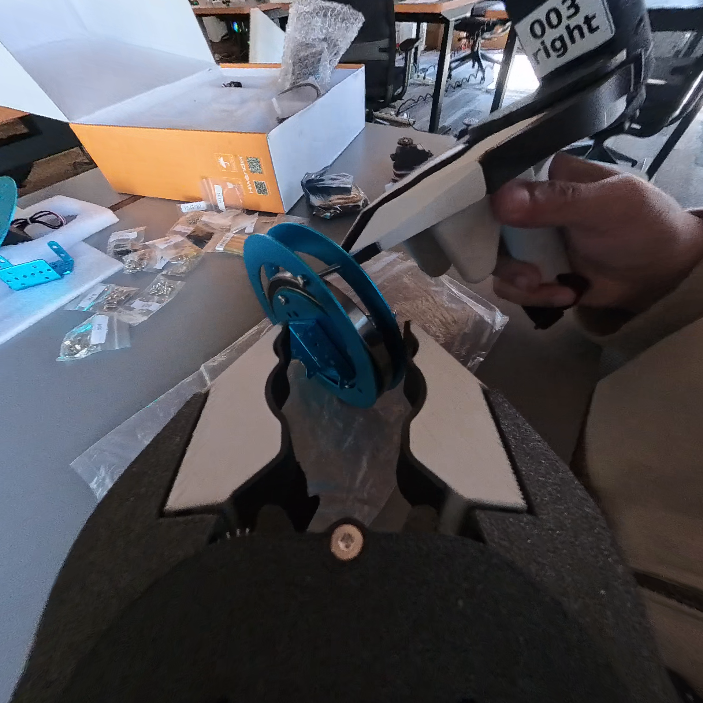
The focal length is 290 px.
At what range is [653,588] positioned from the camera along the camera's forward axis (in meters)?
0.13

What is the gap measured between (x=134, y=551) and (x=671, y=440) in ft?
0.72

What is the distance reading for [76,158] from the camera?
1452 millimetres

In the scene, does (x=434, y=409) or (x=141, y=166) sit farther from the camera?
(x=141, y=166)

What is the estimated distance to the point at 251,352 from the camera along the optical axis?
10.8 cm

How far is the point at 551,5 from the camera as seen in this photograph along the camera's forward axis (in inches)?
5.65

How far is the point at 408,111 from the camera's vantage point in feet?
8.80

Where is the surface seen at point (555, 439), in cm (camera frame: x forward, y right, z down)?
(19.4, 13.4, 5.8)

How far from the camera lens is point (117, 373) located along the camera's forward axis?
0.24m

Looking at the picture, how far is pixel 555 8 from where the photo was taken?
0.14 metres

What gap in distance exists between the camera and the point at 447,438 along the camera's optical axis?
76 mm

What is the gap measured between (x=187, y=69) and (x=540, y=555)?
78.2 centimetres

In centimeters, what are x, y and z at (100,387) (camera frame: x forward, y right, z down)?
(23.5, -19.9, 2.9)

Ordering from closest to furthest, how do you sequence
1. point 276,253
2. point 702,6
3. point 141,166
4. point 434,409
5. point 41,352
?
1. point 434,409
2. point 276,253
3. point 41,352
4. point 141,166
5. point 702,6

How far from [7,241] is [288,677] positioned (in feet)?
1.67

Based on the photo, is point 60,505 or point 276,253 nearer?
point 276,253

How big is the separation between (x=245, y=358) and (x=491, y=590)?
9.1cm
